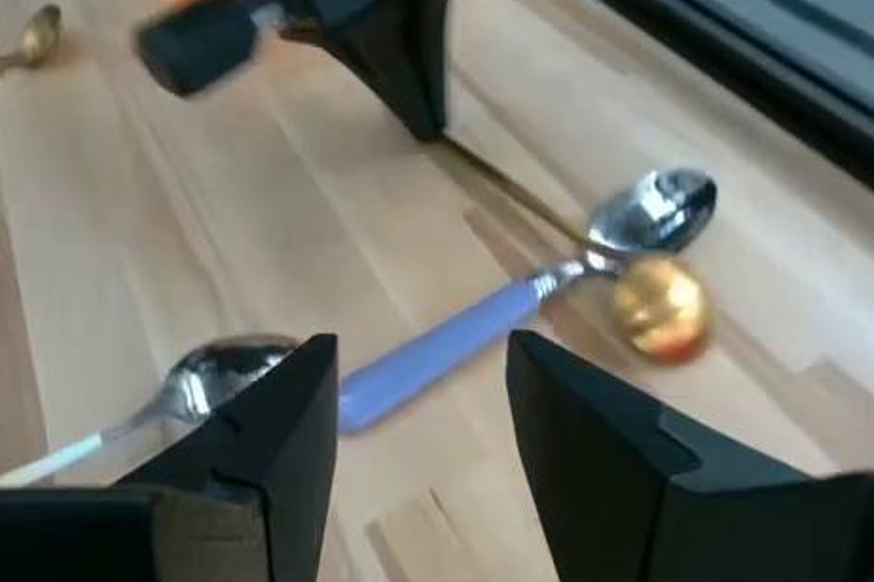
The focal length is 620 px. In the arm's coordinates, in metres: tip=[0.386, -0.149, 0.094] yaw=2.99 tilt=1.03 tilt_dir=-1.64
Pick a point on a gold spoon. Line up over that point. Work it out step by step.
Gold spoon: pixel (42, 31)
Spot straight below the gripper: (447, 518)
Gap right in the picture ≈ -0.212 m
Gap up in the picture ≈ 0.267 m
Picture right, in the arm's axes = (cos(yaw), sin(yaw)) = (cos(2.99), sin(2.99)) = (-0.989, 0.151)
Picture up, in the arm's axes = (-sin(yaw), cos(yaw)) = (-0.151, -0.989)
Move = gap right · picture right + gap up · picture up = -0.212 · (-0.989, 0.151) + 0.267 · (-0.151, -0.989) = (0.169, -0.296) m
New position = tip + move = (0.386, -0.149) + (0.169, -0.296) = (0.555, -0.445) m
Length of the move = √(0.169² + (-0.296)²) = 0.341 m
Lined up before the move (within 0.02 m)? 0.341 ≥ 0.02, so no
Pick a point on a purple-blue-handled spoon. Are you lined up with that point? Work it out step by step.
Purple-blue-handled spoon: pixel (653, 217)
Spot straight below the gripper: (447, 518)
Gap right in the picture ≈ 0.085 m
Gap up in the picture ≈ 0.100 m
Picture right, in the arm's axes = (cos(yaw), sin(yaw)) = (cos(2.99), sin(2.99)) = (-0.989, 0.151)
Picture up, in the arm's axes = (-sin(yaw), cos(yaw)) = (-0.151, -0.989)
Move = gap right · picture right + gap up · picture up = 0.085 · (-0.989, 0.151) + 0.100 · (-0.151, -0.989) = (-0.099, -0.086) m
New position = tip + move = (0.386, -0.149) + (-0.099, -0.086) = (0.287, -0.235) m
Length of the move = √((-0.099)² + (-0.086)²) = 0.131 m
Lined up (within 0.02 m)? 0.131 ≥ 0.02, so no
